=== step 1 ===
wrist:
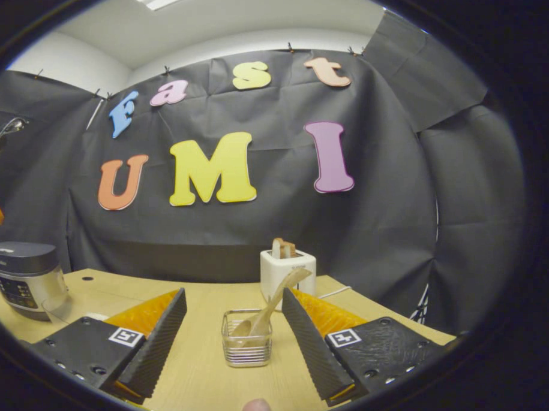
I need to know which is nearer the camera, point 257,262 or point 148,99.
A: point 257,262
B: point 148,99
A: point 257,262
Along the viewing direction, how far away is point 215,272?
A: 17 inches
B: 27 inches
B: 27 inches
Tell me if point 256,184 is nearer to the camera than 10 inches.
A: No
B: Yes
A: No
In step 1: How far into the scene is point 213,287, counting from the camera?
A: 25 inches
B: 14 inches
A: 25 inches
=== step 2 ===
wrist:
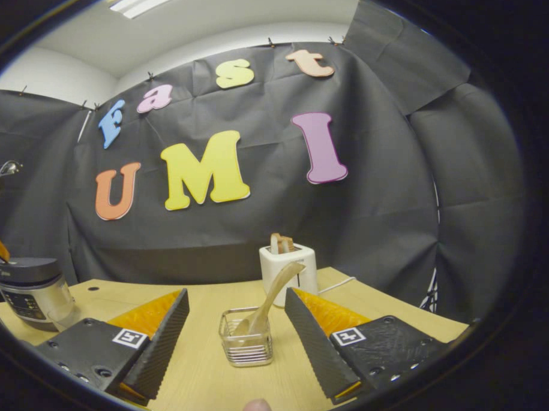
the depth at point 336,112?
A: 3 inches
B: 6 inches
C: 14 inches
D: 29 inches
D: 29 inches
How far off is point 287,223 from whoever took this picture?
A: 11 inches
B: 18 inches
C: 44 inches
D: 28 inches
D: 28 inches
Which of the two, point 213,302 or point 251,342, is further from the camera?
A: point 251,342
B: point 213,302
B: point 213,302
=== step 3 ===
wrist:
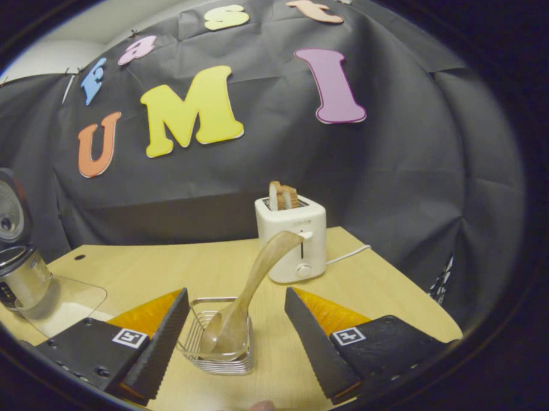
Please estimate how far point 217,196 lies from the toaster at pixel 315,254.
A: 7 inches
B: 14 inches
B: 14 inches
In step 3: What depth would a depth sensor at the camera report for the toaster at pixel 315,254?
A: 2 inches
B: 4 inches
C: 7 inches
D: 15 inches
D: 15 inches
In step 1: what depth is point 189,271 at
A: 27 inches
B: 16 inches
A: 27 inches
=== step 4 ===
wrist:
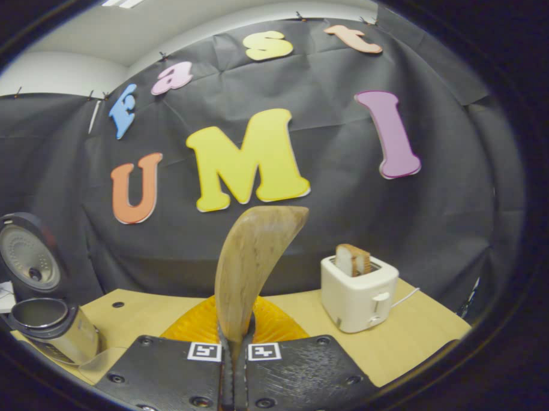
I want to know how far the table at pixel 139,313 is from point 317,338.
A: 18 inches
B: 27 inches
B: 27 inches
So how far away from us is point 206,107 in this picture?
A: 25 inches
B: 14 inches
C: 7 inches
A: 25 inches
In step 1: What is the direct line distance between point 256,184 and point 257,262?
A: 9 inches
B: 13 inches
B: 13 inches
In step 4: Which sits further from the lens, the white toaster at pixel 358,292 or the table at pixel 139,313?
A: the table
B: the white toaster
A: the table
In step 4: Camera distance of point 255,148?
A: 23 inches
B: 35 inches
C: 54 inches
A: 23 inches
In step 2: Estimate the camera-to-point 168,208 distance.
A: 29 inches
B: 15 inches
A: 29 inches
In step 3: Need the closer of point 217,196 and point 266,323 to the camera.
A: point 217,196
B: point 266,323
B: point 266,323
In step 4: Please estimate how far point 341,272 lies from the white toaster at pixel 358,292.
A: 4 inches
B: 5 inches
A: 4 inches
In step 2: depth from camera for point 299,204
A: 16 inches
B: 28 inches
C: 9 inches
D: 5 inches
B: 28 inches
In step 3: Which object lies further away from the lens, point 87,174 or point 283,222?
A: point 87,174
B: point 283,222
A: point 87,174
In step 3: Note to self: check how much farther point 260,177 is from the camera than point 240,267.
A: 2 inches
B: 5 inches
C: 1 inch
B: 5 inches
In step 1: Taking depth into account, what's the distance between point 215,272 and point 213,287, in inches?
3 inches
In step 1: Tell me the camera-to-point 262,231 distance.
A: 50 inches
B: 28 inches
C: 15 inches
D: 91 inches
B: 28 inches
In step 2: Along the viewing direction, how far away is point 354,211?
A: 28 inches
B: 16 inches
A: 28 inches
